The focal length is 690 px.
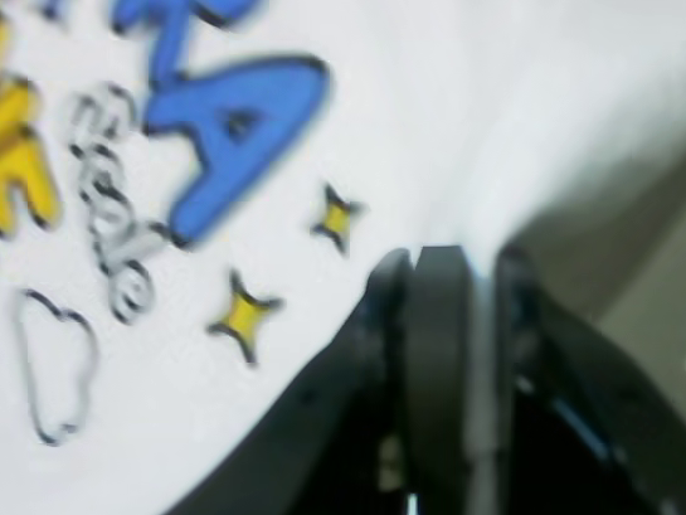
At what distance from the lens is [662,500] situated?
6.0 cm

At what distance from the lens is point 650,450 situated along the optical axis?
0.221 ft

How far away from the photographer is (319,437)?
0.078 m

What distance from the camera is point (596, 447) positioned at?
7.2 cm
